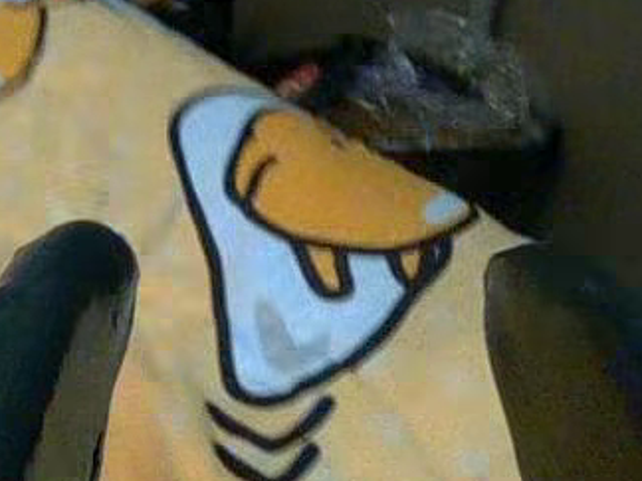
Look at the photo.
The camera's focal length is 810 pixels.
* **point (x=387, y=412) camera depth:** 0.244 metres
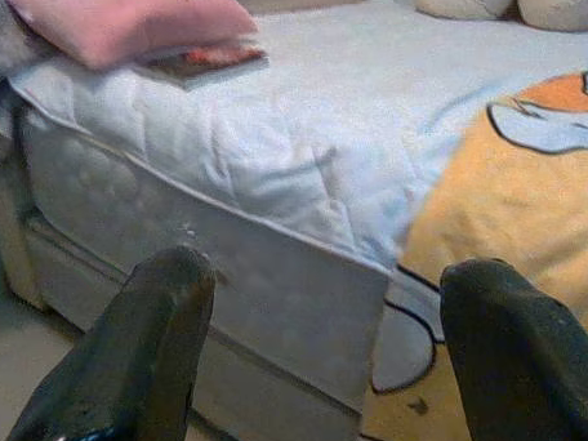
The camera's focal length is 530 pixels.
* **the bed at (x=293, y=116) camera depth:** 0.719 metres
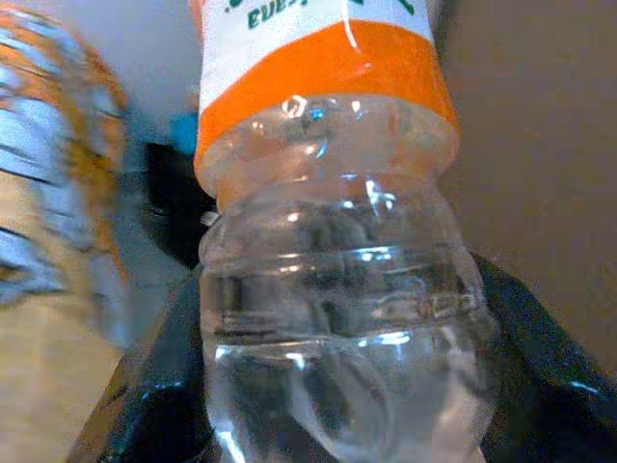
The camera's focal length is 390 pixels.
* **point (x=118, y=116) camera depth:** 1.084 metres
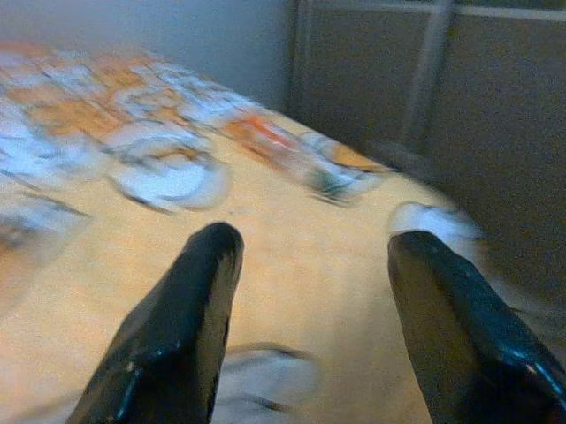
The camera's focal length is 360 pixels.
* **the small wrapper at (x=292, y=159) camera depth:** 0.512 metres
